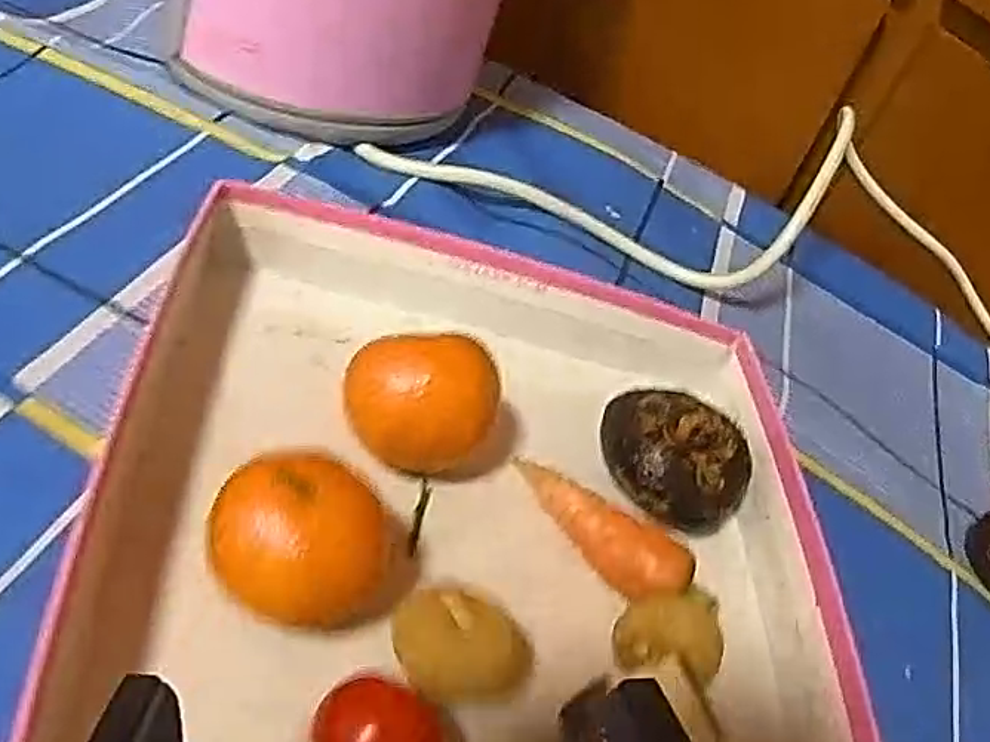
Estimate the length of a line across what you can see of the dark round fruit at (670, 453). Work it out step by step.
True size: about 4.9 cm
Opposite edges: (605, 410), (741, 500)
Size in the image = sqrt((741 - 605)^2 + (500 - 410)^2) = 163 px
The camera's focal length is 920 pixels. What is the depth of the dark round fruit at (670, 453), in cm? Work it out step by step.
Distance = focal length * true size / size in the image = 920 * 4.9 / 163 = 27.7 cm
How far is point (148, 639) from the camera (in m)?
0.194
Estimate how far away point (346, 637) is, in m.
0.209
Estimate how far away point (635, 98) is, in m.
0.484
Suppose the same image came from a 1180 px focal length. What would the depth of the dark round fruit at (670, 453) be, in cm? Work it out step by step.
Distance = focal length * true size / size in the image = 1180 * 4.9 / 163 = 35.5 cm
